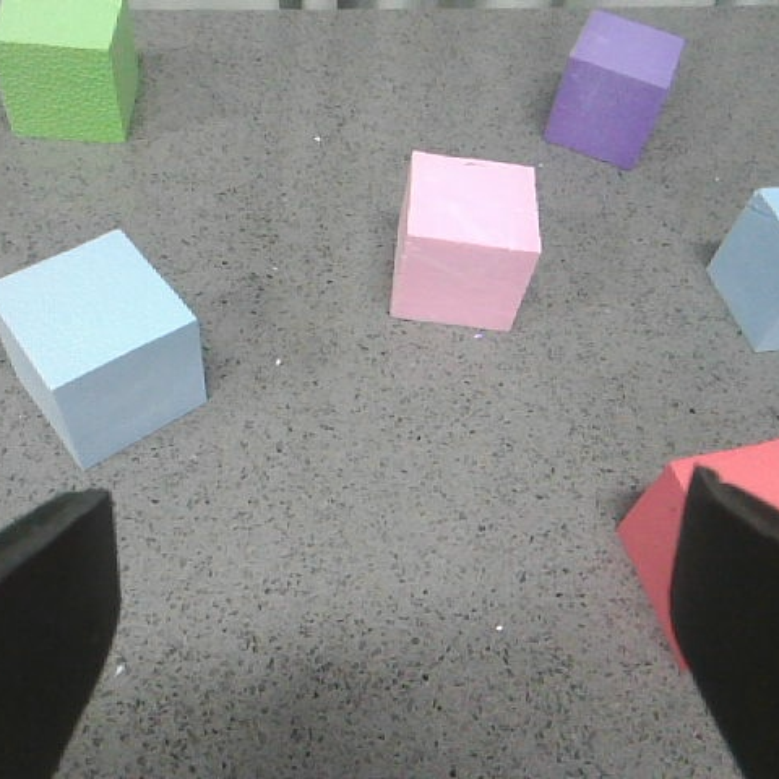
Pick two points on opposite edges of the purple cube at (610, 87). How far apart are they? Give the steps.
Physical size ~ 5.9 cm
Opposite edges: (565, 71), (661, 107)
Size in pixels = sqrt((661 - 565)**2 + (107 - 71)**2) = 103 px
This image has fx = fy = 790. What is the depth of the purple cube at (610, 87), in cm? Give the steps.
Depth = focal length * physical size / size in pixels = 790 * 5.9 / 103 = 45.3 cm
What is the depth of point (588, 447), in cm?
37.3
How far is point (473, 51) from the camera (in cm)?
55.9
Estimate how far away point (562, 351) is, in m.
0.406
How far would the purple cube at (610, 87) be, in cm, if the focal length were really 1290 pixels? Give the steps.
Depth = focal length * physical size / size in pixels = 1290 * 5.9 / 103 = 73.9 cm
